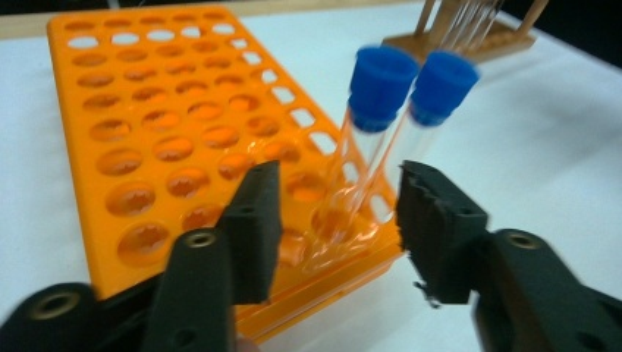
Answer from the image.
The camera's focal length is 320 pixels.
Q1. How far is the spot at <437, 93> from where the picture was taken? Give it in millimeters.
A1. 94 millimeters

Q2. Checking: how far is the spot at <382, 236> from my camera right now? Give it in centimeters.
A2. 13.2 centimeters

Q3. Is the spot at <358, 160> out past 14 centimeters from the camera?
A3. no

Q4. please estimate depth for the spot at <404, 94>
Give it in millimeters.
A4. 82 millimeters

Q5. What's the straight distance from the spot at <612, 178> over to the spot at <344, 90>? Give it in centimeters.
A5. 24.0 centimeters

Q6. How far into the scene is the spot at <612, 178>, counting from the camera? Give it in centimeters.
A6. 26.7 centimeters

